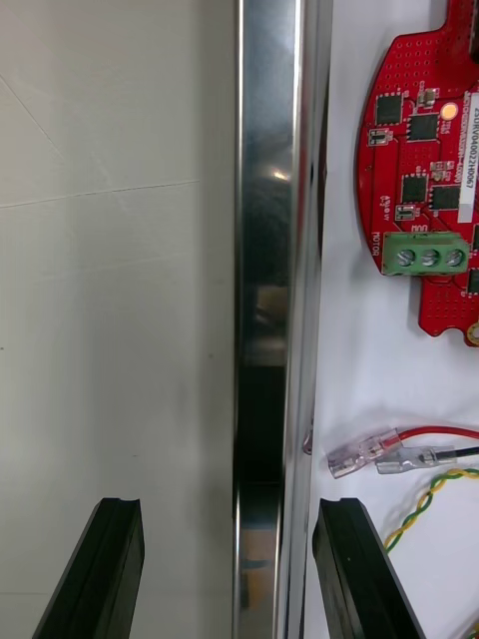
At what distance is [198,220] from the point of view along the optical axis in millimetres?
101

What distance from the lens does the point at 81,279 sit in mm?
105

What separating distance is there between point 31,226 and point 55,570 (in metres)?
0.12

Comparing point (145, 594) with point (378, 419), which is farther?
point (145, 594)

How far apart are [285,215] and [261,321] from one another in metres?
0.02

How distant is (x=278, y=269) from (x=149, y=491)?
9.0cm

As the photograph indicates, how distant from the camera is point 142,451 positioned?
0.395 ft

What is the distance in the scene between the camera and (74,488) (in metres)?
0.12

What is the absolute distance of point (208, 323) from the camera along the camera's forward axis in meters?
0.11

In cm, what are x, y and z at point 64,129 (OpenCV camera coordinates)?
(-4.0, -4.6, 9.5)

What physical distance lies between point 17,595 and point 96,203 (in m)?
0.14

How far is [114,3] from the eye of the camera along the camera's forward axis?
3.46 inches

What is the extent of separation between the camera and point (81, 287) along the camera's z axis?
0.11m

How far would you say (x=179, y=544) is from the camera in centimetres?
13.0

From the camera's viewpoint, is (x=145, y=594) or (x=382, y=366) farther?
(x=145, y=594)

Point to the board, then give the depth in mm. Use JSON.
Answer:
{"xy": [424, 169], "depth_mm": 91}

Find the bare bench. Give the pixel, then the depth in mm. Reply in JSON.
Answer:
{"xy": [110, 249], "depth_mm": 103}

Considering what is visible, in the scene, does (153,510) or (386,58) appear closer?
(386,58)

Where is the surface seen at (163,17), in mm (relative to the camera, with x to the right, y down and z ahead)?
(-15, -69, 89)
